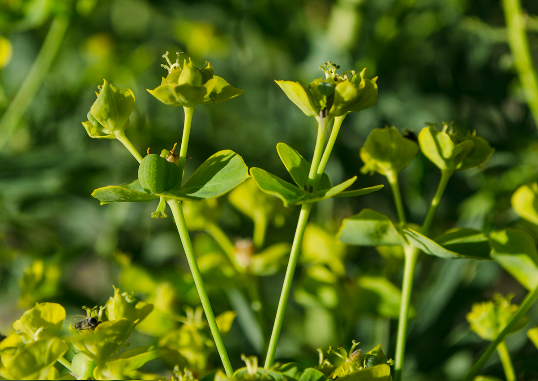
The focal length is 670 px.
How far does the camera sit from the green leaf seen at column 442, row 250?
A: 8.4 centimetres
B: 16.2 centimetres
A: 8.4 centimetres
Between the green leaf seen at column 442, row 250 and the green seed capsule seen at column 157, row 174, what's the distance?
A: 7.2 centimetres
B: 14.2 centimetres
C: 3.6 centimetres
C: 3.6 centimetres
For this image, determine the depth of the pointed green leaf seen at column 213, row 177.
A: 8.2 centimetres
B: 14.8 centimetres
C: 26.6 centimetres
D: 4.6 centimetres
A: 8.2 centimetres
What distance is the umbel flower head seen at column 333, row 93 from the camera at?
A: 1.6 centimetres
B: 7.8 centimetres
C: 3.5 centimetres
B: 7.8 centimetres
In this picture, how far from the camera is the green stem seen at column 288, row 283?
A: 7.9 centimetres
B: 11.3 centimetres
A: 7.9 centimetres
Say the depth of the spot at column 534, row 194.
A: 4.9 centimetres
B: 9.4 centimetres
B: 9.4 centimetres
